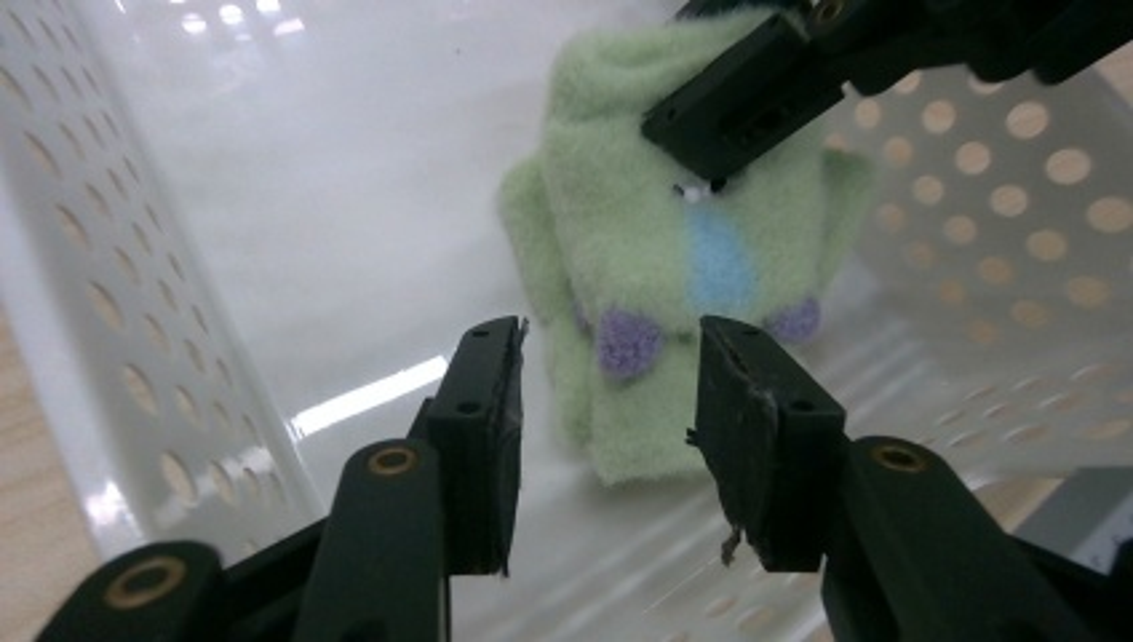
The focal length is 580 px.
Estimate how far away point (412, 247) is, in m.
0.181
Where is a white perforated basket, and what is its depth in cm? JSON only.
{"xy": [260, 148], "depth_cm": 18.2}
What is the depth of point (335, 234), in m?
0.177
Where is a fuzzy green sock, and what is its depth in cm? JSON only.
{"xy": [650, 250], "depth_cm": 14.0}
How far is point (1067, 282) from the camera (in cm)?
15.5
